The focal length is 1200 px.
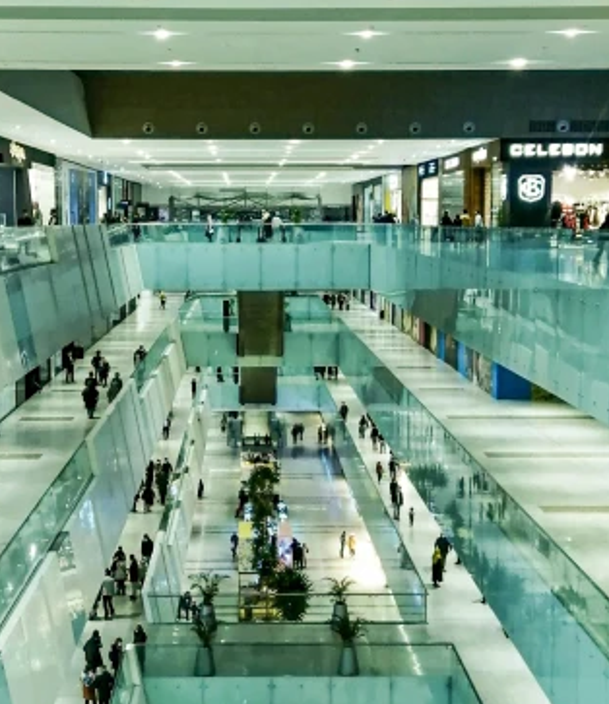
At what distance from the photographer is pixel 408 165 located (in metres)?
47.3

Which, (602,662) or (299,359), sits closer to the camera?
(602,662)

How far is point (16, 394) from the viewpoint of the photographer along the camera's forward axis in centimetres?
3310

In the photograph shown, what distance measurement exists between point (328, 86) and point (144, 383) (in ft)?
27.7

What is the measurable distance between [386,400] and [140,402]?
653 centimetres

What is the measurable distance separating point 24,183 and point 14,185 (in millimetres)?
1213

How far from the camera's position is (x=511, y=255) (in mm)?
19846

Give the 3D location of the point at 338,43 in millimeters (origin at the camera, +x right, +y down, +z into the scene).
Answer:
(550, -5046, 19675)

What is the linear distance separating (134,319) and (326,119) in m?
31.1

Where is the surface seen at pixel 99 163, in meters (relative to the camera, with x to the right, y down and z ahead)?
(-8.44, -7.75, 49.19)

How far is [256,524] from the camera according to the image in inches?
1250

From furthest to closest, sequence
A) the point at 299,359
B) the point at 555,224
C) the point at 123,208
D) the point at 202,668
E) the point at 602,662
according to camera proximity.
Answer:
the point at 123,208 → the point at 299,359 → the point at 555,224 → the point at 202,668 → the point at 602,662

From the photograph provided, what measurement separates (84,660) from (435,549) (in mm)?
8452

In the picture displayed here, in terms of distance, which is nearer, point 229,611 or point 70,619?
point 70,619

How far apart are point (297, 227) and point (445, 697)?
1705cm

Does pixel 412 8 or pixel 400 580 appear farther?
pixel 400 580

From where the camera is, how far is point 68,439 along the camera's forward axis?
26197 millimetres

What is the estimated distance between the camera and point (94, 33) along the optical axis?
59.8 feet

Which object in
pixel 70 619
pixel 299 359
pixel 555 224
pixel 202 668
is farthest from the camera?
pixel 299 359

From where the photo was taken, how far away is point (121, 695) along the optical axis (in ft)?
58.5

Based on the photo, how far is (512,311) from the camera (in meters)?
19.7

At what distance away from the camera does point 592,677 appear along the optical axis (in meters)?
12.5

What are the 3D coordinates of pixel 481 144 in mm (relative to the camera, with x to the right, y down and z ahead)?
(4798, -5622, 32716)
